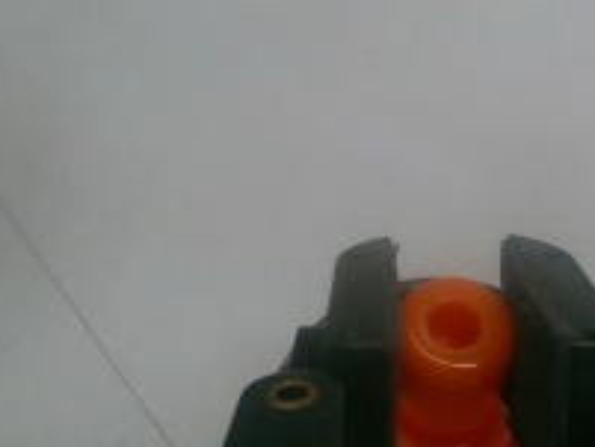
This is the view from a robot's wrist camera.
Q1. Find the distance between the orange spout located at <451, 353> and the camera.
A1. 3.4 inches

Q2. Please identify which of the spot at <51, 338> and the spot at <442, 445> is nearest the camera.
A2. the spot at <442, 445>

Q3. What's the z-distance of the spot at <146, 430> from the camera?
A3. 5.9 inches

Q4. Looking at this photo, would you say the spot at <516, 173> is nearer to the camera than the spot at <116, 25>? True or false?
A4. true

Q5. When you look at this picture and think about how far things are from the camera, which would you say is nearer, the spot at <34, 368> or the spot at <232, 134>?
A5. the spot at <34, 368>

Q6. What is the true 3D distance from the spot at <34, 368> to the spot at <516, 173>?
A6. 5.4 inches

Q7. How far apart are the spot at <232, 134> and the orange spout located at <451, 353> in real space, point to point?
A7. 5.5 inches

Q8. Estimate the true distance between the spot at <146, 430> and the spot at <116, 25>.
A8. 7.0 inches

